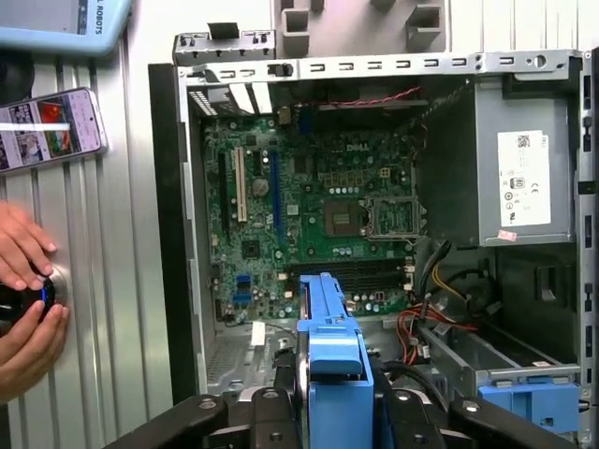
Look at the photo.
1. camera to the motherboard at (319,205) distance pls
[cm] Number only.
44.4
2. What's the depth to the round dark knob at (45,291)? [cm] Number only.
43.3
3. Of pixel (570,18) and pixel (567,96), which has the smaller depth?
pixel (567,96)
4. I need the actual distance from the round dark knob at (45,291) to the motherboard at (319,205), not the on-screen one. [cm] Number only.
34.0
